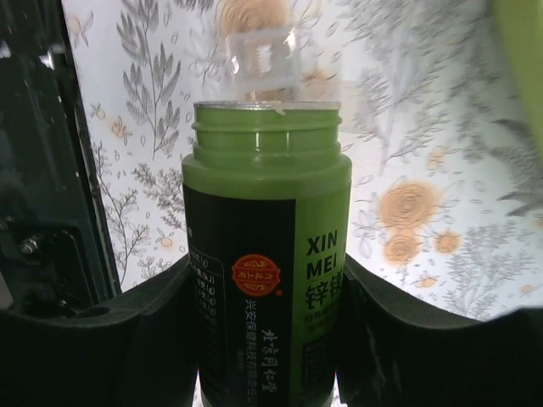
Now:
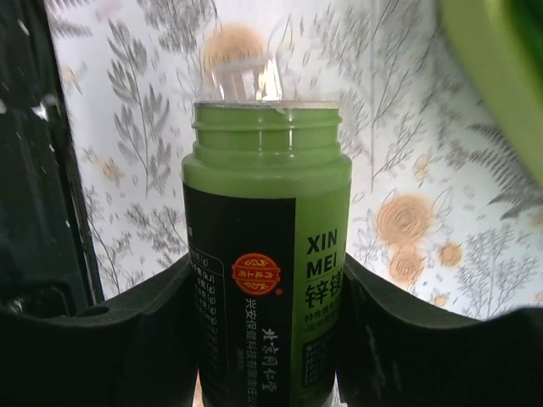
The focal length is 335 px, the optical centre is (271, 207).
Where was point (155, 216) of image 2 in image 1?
[162, 177]
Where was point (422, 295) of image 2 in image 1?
[413, 276]
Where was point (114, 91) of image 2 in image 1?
[122, 47]
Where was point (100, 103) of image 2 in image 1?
[108, 58]
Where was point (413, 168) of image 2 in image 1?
[428, 157]
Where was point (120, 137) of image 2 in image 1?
[128, 96]
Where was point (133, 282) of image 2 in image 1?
[138, 234]
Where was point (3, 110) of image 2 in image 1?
[8, 54]
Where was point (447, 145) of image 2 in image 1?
[468, 138]
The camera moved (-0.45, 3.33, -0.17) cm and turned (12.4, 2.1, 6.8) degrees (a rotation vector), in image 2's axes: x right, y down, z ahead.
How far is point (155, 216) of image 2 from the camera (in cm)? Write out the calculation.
Same point in image 1: (162, 177)
Lens distortion: small
Corrected for the turn = (162, 177) rotated by (-12.4, -2.1, -6.8) degrees = (149, 264)
Disparity in y = 264 - 216 = 48 px
Pixels from centre = 264 - 207 = 57 px
Depth = (focal length * move down - pixels from centre * move ahead) / disparity = (335 * 3.33 - 57 * (-0.17)) / 48 = (1115.55 - (-9.69)) / 48 = 1125.24 / 48 = 23.4 cm
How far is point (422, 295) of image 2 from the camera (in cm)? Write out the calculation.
Same point in image 1: (413, 276)
Lens distortion: small
Corrected for the turn = (413, 276) rotated by (-12.4, -2.1, -6.8) degrees = (419, 336)
Disparity in y = 336 - 295 = 41 px
Pixels from centre = 336 - 207 = 129 px
Depth = (focal length * move down - pixels from centre * move ahead) / disparity = (335 * 3.33 - 129 * (-0.17)) / 41 = (1115.55 - (-21.93)) / 41 = 1137.48 / 41 = 27.7 cm
